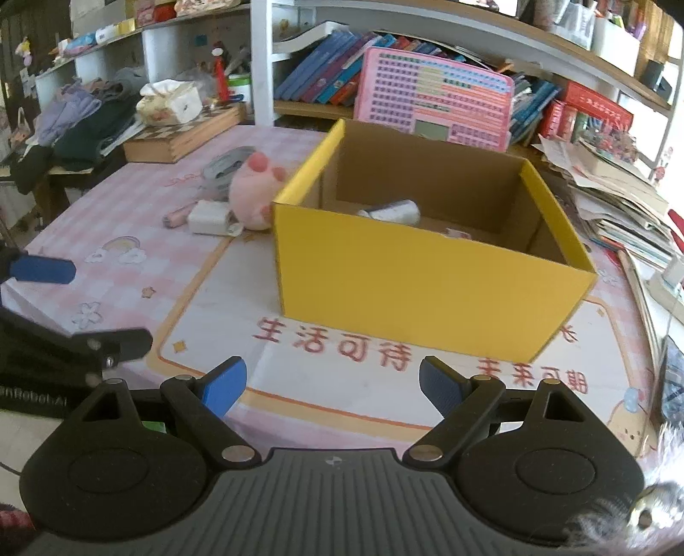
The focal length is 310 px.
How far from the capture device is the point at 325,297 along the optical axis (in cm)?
25.5

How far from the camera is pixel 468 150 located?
33.4 centimetres

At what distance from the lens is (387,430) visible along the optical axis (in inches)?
8.59

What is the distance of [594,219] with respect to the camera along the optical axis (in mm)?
408

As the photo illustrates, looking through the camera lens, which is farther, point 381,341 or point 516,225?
point 516,225

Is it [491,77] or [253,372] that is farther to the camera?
[491,77]

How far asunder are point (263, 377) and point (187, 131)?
512 mm

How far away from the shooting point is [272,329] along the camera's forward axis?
0.279 metres

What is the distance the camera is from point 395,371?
0.255m

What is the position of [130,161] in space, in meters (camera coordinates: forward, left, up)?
(0.540, 0.418, 0.259)

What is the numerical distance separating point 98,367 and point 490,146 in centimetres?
68.8

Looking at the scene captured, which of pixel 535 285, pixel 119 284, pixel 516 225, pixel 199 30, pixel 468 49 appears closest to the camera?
pixel 535 285

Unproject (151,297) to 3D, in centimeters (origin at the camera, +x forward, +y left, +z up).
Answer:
(29.5, 18.5, -1.3)

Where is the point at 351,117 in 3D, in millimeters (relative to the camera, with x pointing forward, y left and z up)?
(629, -47, 364)

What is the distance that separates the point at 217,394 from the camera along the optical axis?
96mm

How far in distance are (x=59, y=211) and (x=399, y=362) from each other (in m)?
1.036

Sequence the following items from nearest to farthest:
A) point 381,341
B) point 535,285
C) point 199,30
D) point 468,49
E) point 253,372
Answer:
point 535,285 < point 253,372 < point 381,341 < point 468,49 < point 199,30

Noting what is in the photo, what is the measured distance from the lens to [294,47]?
0.555 m

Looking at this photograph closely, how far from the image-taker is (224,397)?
0.331 ft

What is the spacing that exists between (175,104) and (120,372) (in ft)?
1.733

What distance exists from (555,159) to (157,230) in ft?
2.173

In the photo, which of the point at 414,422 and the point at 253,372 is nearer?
the point at 414,422

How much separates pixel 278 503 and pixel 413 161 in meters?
0.388
